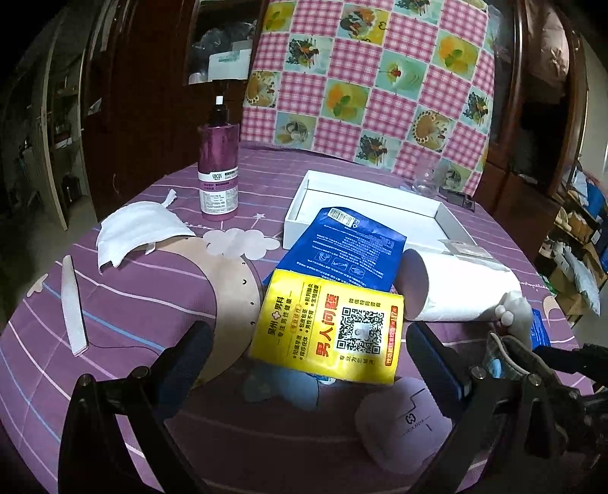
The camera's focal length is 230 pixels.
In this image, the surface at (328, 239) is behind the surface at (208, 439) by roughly 127 mm.
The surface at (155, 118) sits 642 mm from the camera.
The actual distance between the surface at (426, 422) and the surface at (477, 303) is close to 120 mm.
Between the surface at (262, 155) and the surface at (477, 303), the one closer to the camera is the surface at (477, 303).
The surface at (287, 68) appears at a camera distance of 488 mm.
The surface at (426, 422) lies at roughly 108 mm from the camera.
